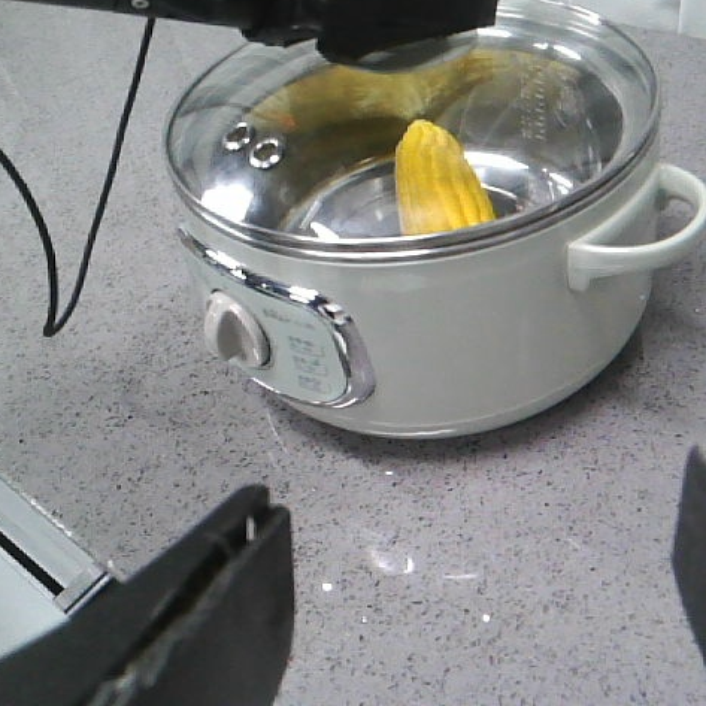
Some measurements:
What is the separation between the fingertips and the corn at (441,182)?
0.290 meters
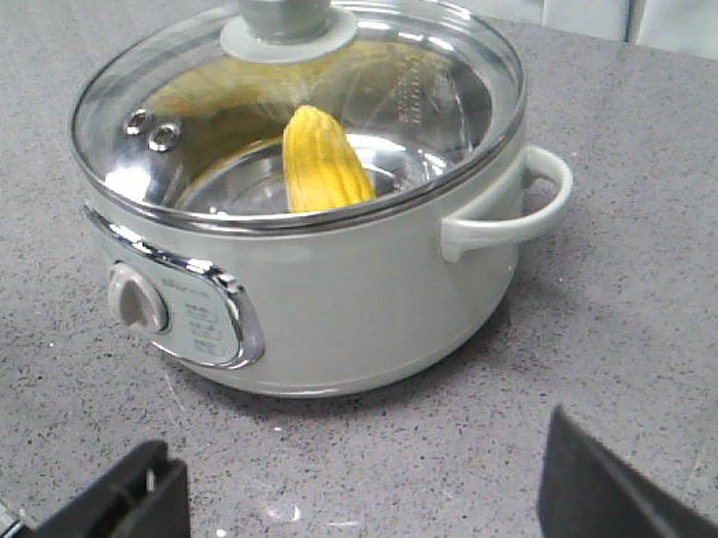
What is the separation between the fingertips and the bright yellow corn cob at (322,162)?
0.293 meters
